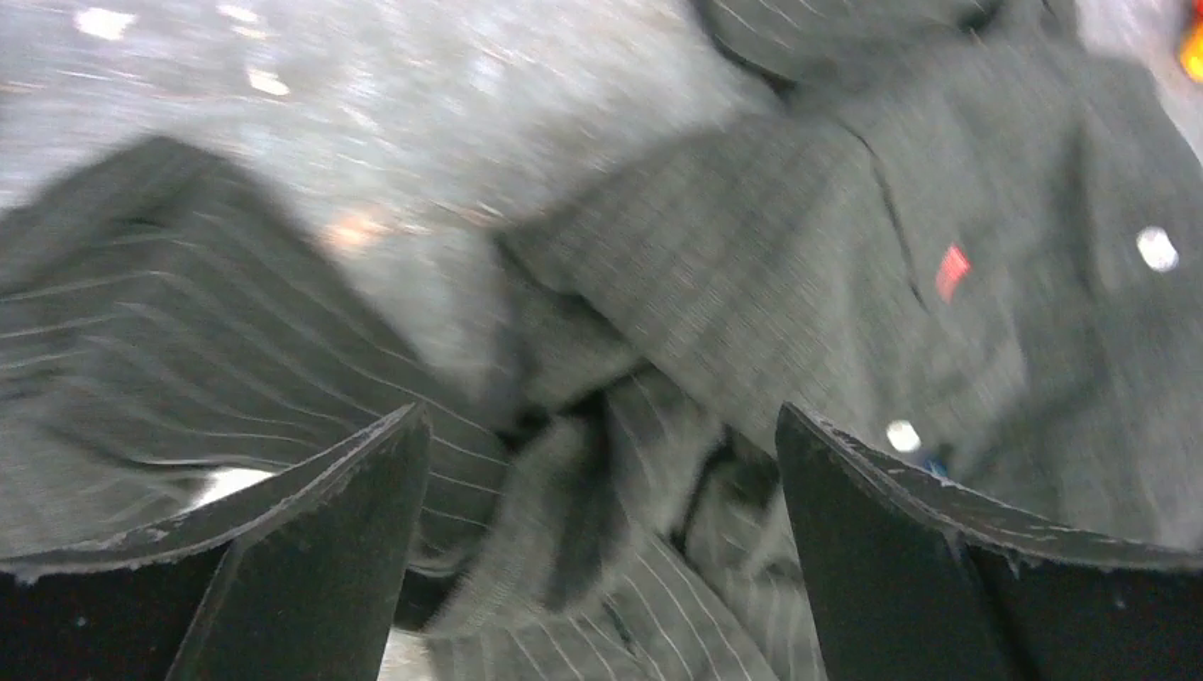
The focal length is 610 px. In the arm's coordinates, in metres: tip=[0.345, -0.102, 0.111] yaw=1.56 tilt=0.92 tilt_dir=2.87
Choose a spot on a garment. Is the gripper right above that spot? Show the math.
Garment: at (895, 256)
Going straight down, the gripper lands at: (525, 388)
Error right in the image: about 0.135 m
Error up in the image: about 0.050 m
Image right, in the arm's axes = (cos(yaw), sin(yaw)) = (cos(1.56), sin(1.56)) = (0.011, 1.000)
Image up, in the arm's axes = (-sin(yaw), cos(yaw)) = (-1.000, 0.011)
Move = error right * image right + error up * image up = 0.135 * (0.011, 1.000) + 0.050 * (-1.000, 0.011) = (-0.049, 0.136) m
Target = tip + move = (0.345, -0.102) + (-0.049, 0.136) = (0.296, 0.034) m
Length of the move = sqrt((-0.049)^2 + 0.136^2) = 0.145 m
Lined up (within 0.02 m)? 0.145 >= 0.02, so no
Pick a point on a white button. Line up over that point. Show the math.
White button: at (1155, 256)
Going straight down, the gripper lands at: (525, 388)
Error right in the image: about 0.255 m
Error up in the image: about 0.053 m
Image right, in the arm's axes = (cos(yaw), sin(yaw)) = (cos(1.56), sin(1.56)) = (0.011, 1.000)
Image up, in the arm's axes = (-sin(yaw), cos(yaw)) = (-1.000, 0.011)
Move = error right * image right + error up * image up = 0.255 * (0.011, 1.000) + 0.053 * (-1.000, 0.011) = (-0.050, 0.256) m
Target = tip + move = (0.345, -0.102) + (-0.050, 0.256) = (0.295, 0.154) m
Length of the move = sqrt((-0.050)^2 + 0.256^2) = 0.261 m
Already lined up (within 0.02 m)? 0.261 >= 0.02, so no
